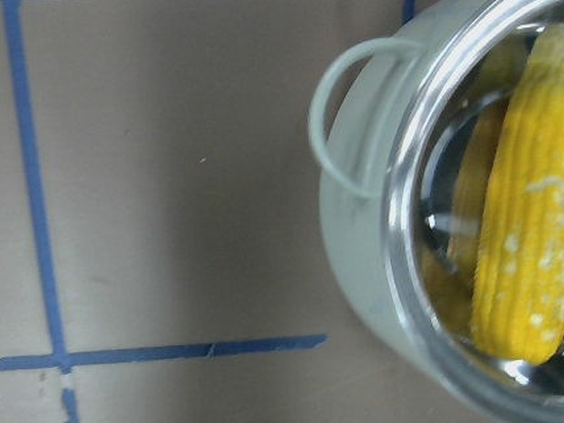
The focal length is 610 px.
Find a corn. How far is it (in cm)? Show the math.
Pixel: (538, 175)
Edges: (511, 358), (559, 27)
Size in pixels = sqrt((559 - 511)**2 + (358 - 27)**2) = 334 px
Physical size ~ 18.5 cm
Distance = focal length * physical size / size in pixels = 610 * 18.5 / 334 = 33.8 cm
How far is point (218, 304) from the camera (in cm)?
43.1
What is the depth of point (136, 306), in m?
0.429
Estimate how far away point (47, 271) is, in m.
0.420
